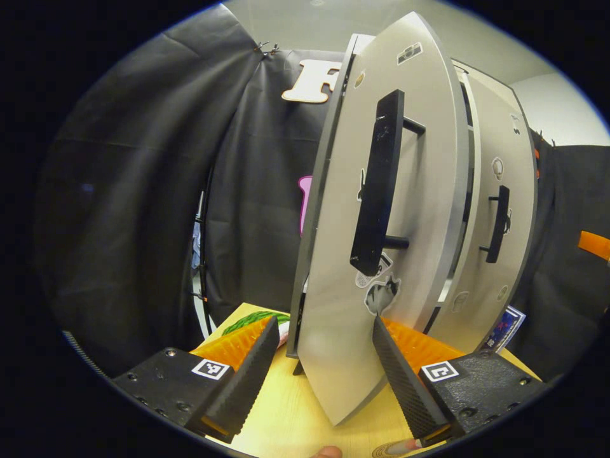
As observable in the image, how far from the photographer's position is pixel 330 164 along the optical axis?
31.0 cm

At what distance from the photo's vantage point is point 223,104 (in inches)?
20.48

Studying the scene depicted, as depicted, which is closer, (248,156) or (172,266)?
(172,266)

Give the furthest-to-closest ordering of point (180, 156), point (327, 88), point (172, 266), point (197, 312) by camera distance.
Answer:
point (197, 312)
point (327, 88)
point (172, 266)
point (180, 156)

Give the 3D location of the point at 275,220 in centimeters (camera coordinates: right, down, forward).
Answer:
(-10.4, -3.4, 70.9)

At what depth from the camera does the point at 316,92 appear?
1.951ft

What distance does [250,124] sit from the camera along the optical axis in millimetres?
645

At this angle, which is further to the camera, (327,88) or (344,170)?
(327,88)

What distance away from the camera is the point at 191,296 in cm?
65.1

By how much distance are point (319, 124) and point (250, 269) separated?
656 mm

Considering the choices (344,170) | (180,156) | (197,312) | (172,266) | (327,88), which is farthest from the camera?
(197,312)

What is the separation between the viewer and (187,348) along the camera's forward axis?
582 mm

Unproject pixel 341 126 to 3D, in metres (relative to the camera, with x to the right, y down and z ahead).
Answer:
(0.054, -0.187, 0.286)

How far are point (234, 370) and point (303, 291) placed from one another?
28.4 centimetres

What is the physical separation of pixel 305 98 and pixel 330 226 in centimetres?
63.0

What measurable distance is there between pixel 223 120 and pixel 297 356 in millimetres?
789

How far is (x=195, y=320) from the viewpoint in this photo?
662 mm

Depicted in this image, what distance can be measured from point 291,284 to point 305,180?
0.424 m

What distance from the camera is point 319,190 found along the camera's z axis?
0.317 meters

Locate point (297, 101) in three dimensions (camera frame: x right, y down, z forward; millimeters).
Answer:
(-44, -530, 612)

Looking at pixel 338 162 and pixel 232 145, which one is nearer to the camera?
pixel 338 162

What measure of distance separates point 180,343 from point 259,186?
0.732 meters

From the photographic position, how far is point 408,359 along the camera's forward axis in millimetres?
72
